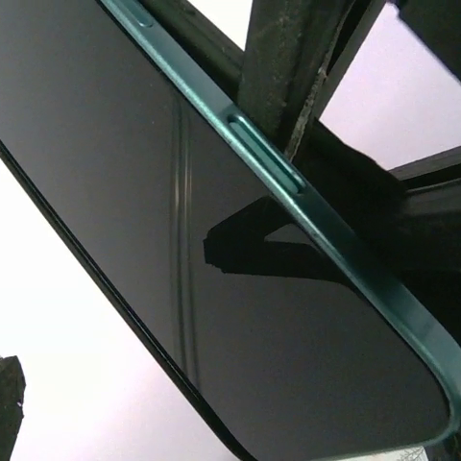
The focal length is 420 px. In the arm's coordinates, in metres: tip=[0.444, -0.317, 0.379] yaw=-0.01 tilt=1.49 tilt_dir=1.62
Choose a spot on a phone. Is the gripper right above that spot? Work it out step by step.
Phone: pixel (320, 370)
Spot straight below the gripper: (232, 390)
Offset right in the image ≈ 0.025 m
Offset up in the image ≈ -0.011 m (as if seen from straight overhead; perspective puts the point's pixel above the landing spot)
Image right, in the arm's axes = (cos(yaw), sin(yaw)) = (cos(-0.01), sin(-0.01)) = (1.000, -0.010)
Image up, in the arm's axes = (-sin(yaw), cos(yaw)) = (0.010, 1.000)
Move = offset right * image right + offset up * image up = 0.025 * (1.000, -0.010) + (-0.011) * (0.010, 1.000) = (0.025, -0.011) m
New position = tip + move = (0.444, -0.317) + (0.025, -0.011) = (0.469, -0.328) m
Length of the move = sqrt(0.025^2 + (-0.011)^2) = 0.027 m
Lined up (within 0.02 m)? 0.027 >= 0.02, so no
